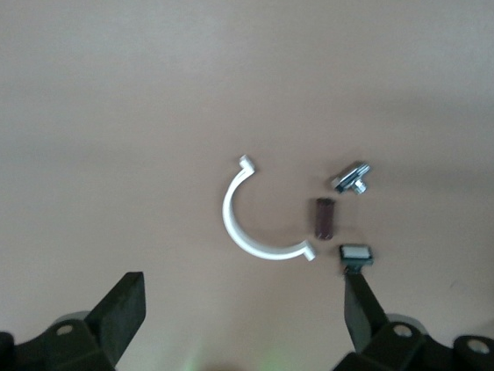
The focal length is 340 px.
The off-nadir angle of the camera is 22°.
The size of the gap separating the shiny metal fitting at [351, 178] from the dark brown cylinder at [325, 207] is 0.7 in.
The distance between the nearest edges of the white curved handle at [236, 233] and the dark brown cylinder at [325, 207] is 0.7 in.
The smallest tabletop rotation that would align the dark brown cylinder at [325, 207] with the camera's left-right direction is 90°.
